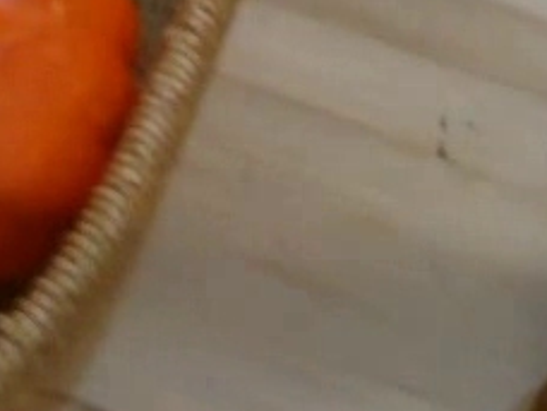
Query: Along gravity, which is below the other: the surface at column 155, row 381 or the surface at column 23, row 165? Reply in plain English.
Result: The one that's lower is the surface at column 155, row 381.
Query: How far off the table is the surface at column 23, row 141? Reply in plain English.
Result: The surface at column 23, row 141 is 6.7 cm above the table.
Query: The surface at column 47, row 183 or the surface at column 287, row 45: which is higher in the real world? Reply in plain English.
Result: The one that's higher is the surface at column 47, row 183.
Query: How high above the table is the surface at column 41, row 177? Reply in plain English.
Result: The surface at column 41, row 177 is 6.2 cm above the table.
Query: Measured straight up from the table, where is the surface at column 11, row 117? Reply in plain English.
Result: Relative to the table, the height of the surface at column 11, row 117 is 6.9 cm.
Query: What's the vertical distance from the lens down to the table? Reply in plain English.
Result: The lens's height over the table is 32.1 cm.
